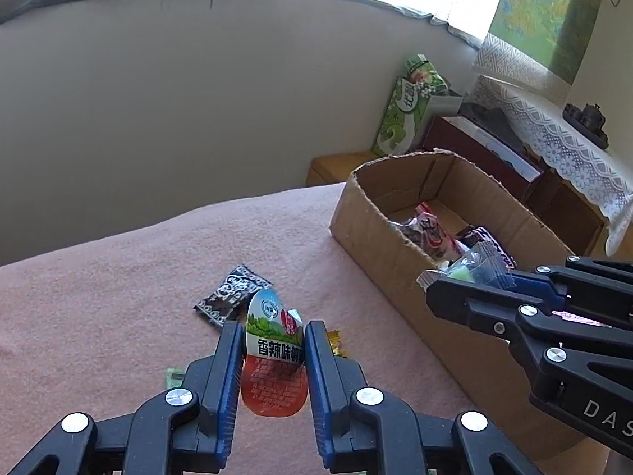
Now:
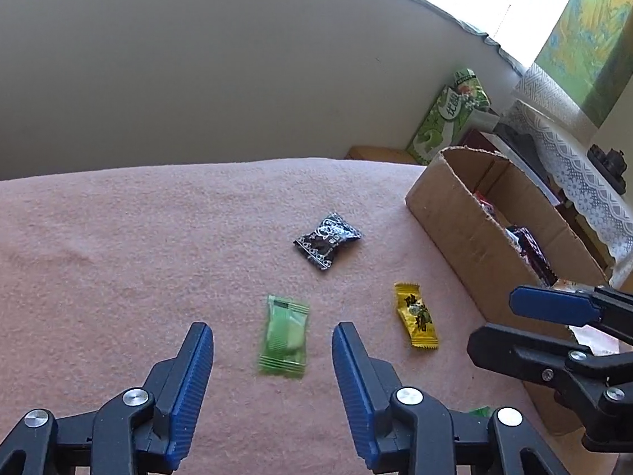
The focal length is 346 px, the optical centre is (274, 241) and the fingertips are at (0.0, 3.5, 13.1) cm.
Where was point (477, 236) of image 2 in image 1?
[401, 264]
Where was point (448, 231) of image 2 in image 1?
[374, 260]
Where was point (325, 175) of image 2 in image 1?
[235, 222]
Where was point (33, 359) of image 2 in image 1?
out of view
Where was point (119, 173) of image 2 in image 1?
[37, 261]
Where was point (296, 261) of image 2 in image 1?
[197, 327]
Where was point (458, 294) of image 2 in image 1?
[395, 327]
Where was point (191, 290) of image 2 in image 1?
[95, 372]
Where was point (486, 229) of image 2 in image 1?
[408, 257]
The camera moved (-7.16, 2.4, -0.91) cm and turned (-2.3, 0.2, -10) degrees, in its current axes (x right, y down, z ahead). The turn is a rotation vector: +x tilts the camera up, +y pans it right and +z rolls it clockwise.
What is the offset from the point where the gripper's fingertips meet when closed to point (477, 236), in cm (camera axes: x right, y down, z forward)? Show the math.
Match in image 1: (401, 264)
Lens distortion: too large to triangulate
Depth by eye ≈ 22.5 cm
Right of the camera ≈ 15.1 cm
Down from the camera ≈ -0.3 cm
Offset = (right, down, depth) − fingertips = (15.1, -0.3, 22.5) − (0.0, 3.5, 13.1) = (15.1, -3.8, 9.4) cm
Between the fingers? no
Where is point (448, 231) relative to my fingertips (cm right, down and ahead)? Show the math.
Match in image 1: (374, 260)
Lens distortion: too large to triangulate
Depth by eye ≈ 25.4 cm
Right of the camera ≈ 14.1 cm
Down from the camera ≈ -0.8 cm
Offset = (right, down, depth) − fingertips = (14.1, -0.8, 25.4) − (0.0, 3.5, 13.1) = (14.1, -4.3, 12.3) cm
Between the fingers? no
